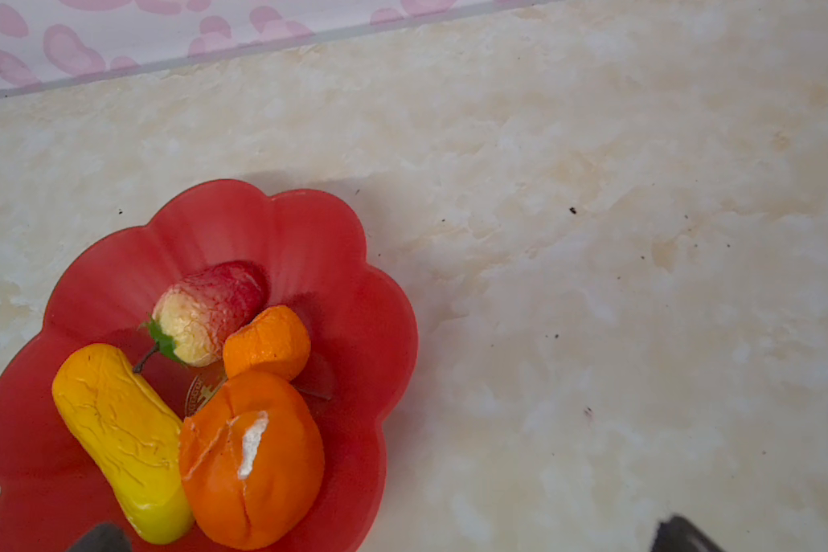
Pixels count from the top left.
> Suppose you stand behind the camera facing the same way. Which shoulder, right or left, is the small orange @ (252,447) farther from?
right
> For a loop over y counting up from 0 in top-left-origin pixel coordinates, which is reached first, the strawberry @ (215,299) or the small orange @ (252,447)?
the strawberry
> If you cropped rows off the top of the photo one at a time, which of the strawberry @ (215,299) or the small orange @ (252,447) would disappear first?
the strawberry
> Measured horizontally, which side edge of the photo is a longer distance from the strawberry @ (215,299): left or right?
right
